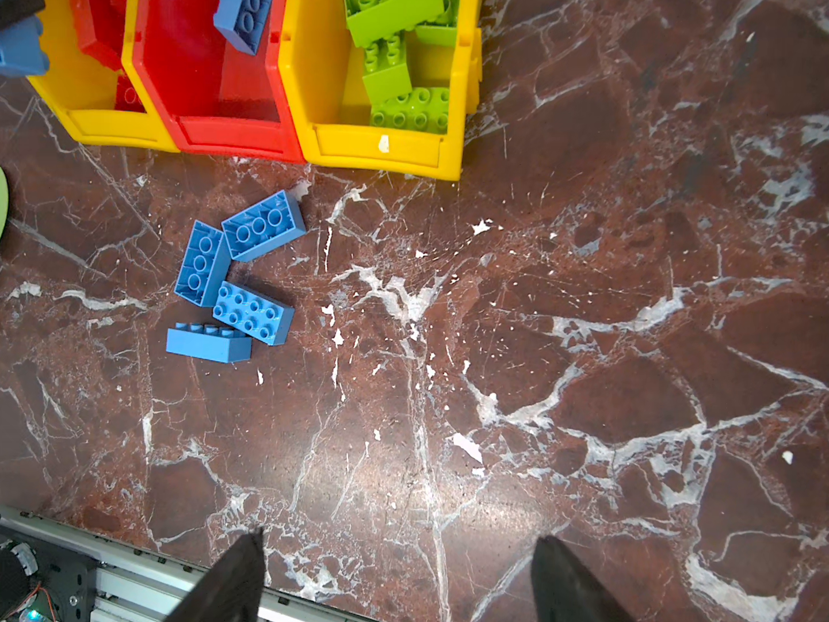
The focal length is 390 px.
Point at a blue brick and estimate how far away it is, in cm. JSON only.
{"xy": [205, 266], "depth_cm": 33.7}
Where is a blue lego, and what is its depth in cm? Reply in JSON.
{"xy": [247, 309], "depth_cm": 33.0}
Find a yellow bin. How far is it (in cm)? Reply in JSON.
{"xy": [320, 58], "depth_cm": 27.5}
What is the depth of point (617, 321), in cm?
27.3
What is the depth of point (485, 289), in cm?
29.6
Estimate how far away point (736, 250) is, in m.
0.253
